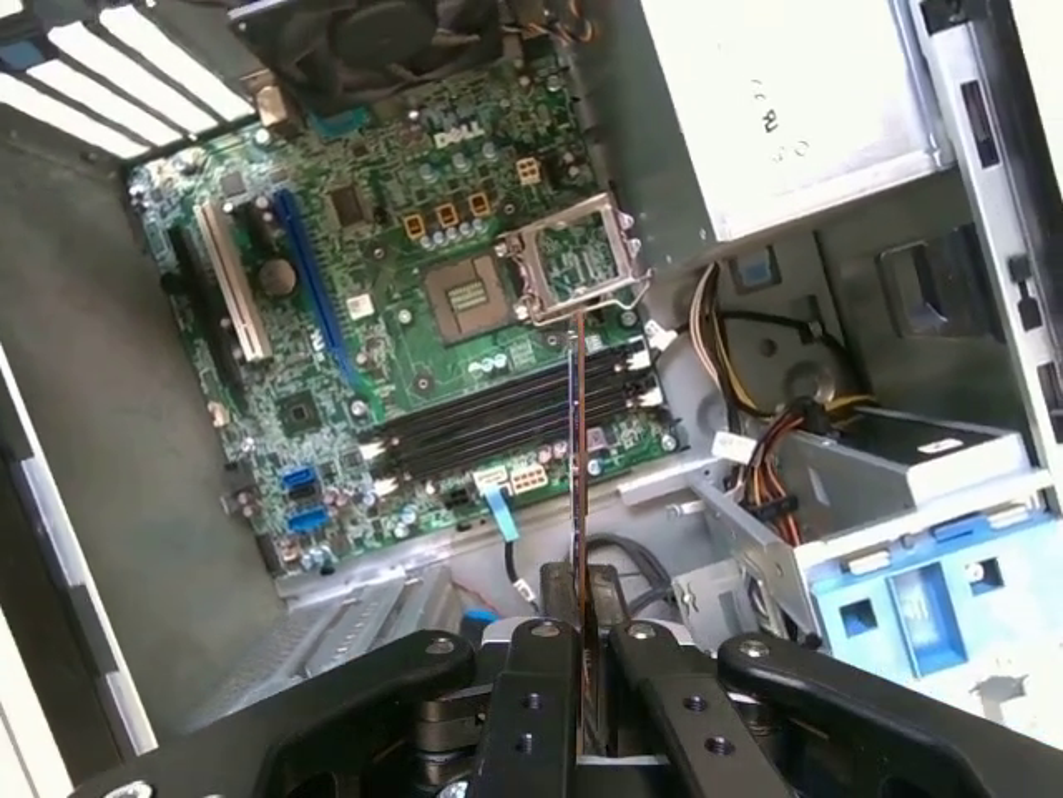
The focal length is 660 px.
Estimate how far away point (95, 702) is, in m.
0.22
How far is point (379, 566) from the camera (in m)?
0.38
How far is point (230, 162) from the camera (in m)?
0.35
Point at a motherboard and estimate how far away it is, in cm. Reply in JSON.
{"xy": [382, 381], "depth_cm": 36.3}
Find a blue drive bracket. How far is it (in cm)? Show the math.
Pixel: (969, 586)
Edge pixels: (925, 533), (969, 660)
Span in pixels = sqrt((969 - 925)^2 + (660 - 533)^2) = 134 px
True span ≈ 4.3 cm
Depth = focal length * true span / span in pixels = 660 * 4.3 / 134 = 21.2 cm
